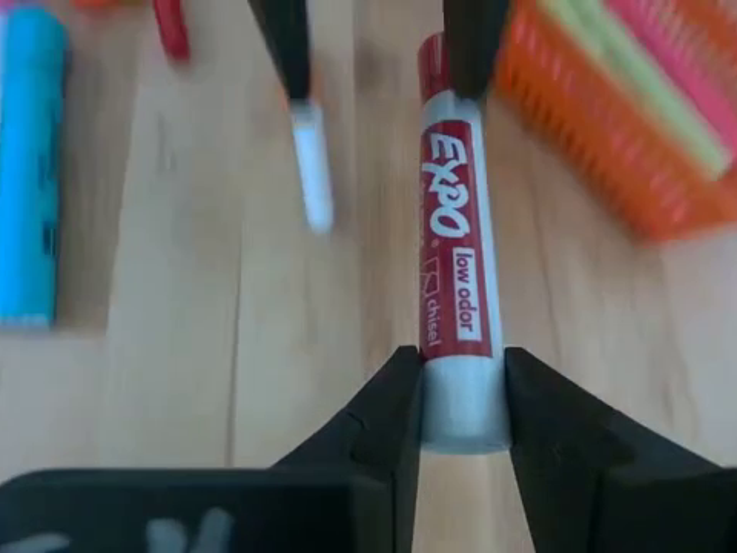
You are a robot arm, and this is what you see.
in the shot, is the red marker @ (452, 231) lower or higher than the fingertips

higher

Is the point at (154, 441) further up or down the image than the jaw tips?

down

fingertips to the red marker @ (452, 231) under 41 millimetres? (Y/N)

Y

